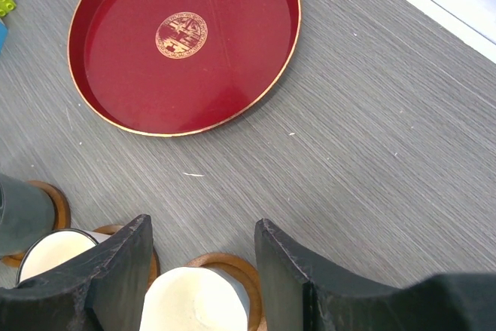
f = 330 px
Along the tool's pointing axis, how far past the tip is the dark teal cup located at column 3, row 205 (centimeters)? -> The approach-axis offset between the TCP and the dark teal cup located at column 3, row 205 is 10.5 cm.
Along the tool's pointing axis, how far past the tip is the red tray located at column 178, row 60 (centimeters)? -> The approach-axis offset between the TCP and the red tray located at column 178, row 60 is 31.1 cm.
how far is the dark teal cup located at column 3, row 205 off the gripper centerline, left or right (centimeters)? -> Centering the tool tip on the dark teal cup located at column 3, row 205 calls for a sideways translation of 19.6 cm left.
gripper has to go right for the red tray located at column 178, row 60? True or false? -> False
